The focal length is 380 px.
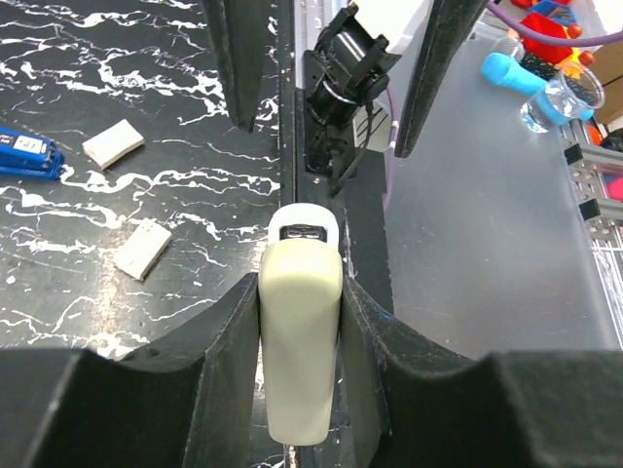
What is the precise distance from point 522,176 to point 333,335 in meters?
0.614

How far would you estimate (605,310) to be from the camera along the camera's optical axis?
58.2 centimetres

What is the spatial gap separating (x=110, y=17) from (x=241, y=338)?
529 millimetres

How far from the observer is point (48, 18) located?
1.457ft

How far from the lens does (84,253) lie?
0.373 m

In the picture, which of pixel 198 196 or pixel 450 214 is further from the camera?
pixel 450 214

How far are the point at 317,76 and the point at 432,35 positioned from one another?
0.444 meters

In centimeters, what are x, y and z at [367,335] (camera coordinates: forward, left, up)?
(8.6, -1.4, -2.2)

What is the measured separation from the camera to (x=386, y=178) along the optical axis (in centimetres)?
52.7

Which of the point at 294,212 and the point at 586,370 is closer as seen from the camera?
the point at 586,370

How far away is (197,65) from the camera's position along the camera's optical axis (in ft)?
1.602

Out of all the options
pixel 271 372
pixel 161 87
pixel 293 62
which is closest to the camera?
pixel 271 372

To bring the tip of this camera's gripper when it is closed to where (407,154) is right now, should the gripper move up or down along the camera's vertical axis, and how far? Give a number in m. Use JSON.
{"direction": "up", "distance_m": 0.046}

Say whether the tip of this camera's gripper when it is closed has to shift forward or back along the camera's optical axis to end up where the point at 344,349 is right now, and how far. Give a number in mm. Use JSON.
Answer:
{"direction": "back", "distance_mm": 24}

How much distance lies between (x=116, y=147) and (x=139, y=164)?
1.12 inches

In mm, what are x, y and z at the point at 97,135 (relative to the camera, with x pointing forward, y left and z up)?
(417, 228, 112)

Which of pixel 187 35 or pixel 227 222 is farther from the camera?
pixel 187 35

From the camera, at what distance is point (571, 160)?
2.190 feet

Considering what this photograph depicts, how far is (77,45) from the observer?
0.444 meters

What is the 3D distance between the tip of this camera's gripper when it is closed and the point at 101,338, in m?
0.287

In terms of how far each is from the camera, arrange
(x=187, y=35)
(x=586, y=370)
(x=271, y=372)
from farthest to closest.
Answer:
(x=187, y=35) > (x=271, y=372) > (x=586, y=370)

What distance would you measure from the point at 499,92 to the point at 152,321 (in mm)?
674

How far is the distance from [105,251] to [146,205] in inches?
2.49

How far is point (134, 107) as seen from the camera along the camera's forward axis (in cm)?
44.1

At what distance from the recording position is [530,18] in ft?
2.277

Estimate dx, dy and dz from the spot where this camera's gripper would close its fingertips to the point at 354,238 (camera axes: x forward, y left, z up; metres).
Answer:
(0.328, -0.065, 0.017)

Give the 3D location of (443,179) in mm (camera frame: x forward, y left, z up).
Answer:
(561, -205, 84)
